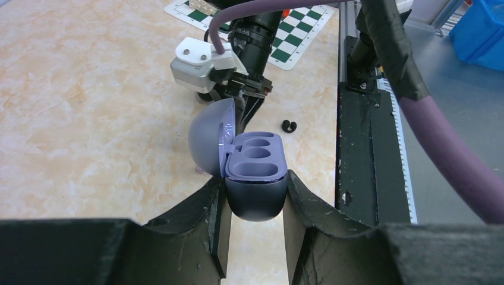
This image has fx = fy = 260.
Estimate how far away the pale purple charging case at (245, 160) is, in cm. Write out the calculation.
Real span: about 6.0 cm
Edges: (205, 108), (282, 207)
Span in the image = sqrt((282 - 205)^2 + (207 - 108)^2) = 125 px
Distance from the camera = focal length * real span / span in the image = 260 * 6.0 / 125 = 12.5 cm
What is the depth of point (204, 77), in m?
0.243
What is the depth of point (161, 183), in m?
0.367
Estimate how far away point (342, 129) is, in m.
0.482
